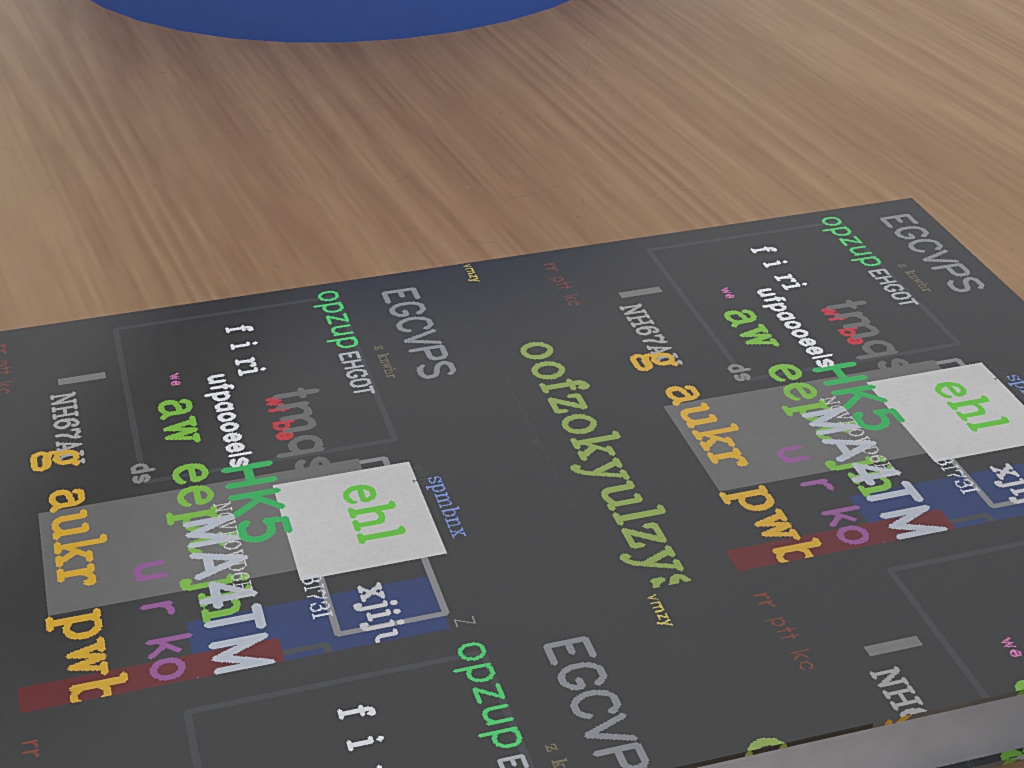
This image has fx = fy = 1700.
What distance separates pixel 433,432 from pixel 329,41? Report lengths in cm.
Answer:
22.6 centimetres
Is pixel 329,41 in front of pixel 119,387, as seen from the camera? Write 1 for yes and 0 for no.
Answer:
0
what depth is pixel 283,710 at
Report lengths in cm.
Answer:
24.3 centimetres
How far into the scene is pixel 89,528, counting from the camera? Report lengths in cm.
Answer:
27.9 centimetres
Pixel 419,607 and pixel 433,432: which of them is farther from the lens?
Answer:
pixel 433,432
